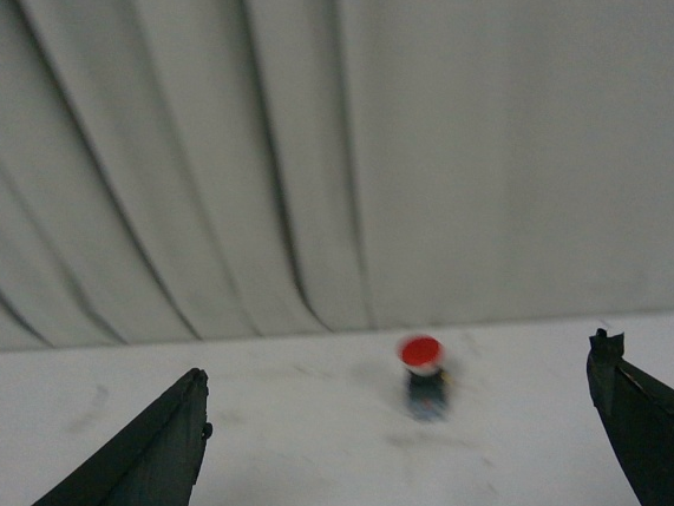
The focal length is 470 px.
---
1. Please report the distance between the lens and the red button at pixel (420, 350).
41.2 centimeters
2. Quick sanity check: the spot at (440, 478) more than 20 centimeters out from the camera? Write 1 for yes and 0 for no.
1
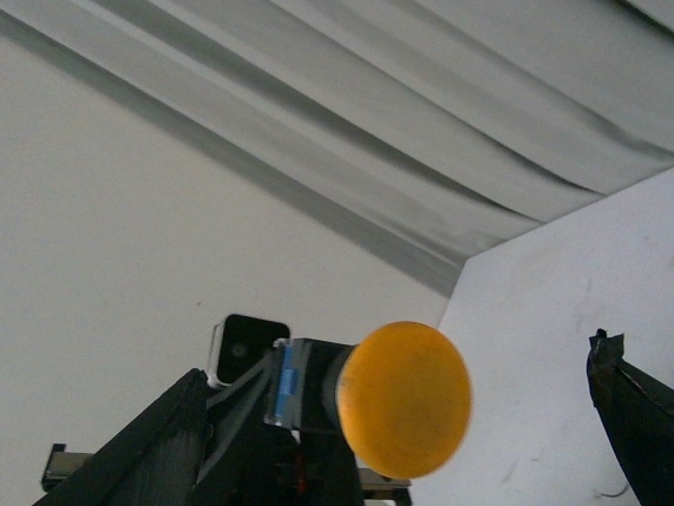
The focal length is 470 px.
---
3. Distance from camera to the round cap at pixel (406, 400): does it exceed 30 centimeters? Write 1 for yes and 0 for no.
0
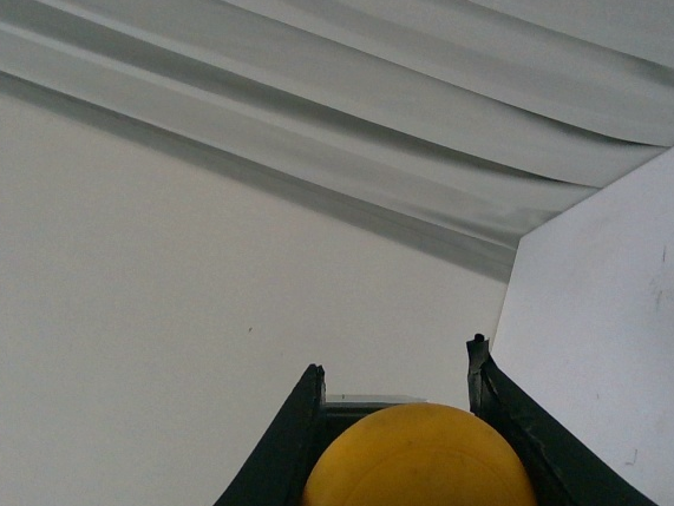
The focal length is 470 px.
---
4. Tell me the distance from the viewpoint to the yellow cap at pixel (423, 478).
6.5 centimeters
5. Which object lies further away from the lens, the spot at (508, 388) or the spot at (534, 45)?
The spot at (534, 45)
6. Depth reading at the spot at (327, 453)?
7.2 centimeters
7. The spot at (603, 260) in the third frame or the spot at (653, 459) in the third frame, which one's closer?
The spot at (653, 459) in the third frame
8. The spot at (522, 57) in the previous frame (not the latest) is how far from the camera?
45.3 centimeters
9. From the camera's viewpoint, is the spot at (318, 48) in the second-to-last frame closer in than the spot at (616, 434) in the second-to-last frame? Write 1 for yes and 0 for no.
0
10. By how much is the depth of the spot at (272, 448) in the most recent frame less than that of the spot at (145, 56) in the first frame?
32.7 centimeters
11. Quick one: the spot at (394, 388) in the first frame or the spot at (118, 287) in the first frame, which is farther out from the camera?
The spot at (118, 287) in the first frame
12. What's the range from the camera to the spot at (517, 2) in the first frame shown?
33.4 centimeters
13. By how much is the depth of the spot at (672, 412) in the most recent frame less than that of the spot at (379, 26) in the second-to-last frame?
8.3 centimeters
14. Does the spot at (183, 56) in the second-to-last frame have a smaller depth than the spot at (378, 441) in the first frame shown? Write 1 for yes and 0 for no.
0
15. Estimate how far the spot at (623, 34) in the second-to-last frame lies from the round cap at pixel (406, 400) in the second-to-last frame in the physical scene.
42.1 centimeters
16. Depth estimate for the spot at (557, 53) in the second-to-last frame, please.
43.5 centimeters
